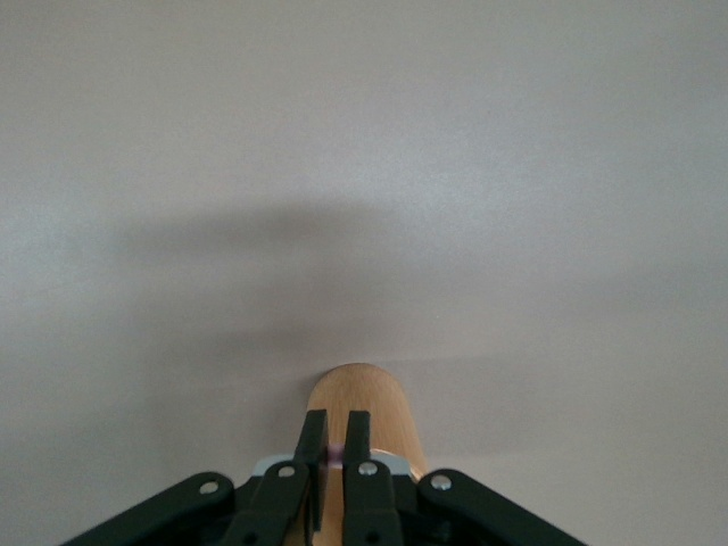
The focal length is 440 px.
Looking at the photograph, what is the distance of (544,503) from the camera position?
372 mm

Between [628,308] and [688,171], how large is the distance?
0.11 metres

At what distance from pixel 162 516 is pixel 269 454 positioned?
0.28 metres

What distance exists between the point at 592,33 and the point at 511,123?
0.09m

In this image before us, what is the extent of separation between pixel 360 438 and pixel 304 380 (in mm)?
223

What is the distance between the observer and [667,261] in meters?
0.34

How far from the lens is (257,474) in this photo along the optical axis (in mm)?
123

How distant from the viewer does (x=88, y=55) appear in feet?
1.03

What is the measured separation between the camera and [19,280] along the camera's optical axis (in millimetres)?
335

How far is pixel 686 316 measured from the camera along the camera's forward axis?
13.82 inches

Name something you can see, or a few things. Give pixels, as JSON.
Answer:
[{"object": "chopstick", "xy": [337, 457]}, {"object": "orange-brown cup", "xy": [366, 407]}]

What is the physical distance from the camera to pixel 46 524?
1.194ft

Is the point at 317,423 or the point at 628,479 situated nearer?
the point at 317,423

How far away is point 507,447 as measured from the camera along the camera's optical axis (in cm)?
36.4

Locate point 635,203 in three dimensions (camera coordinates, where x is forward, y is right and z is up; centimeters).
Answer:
(33.7, 20.7, 5.5)

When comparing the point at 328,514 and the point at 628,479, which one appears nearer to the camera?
the point at 328,514

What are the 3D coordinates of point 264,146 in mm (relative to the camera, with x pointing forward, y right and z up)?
(325, -76, 95)
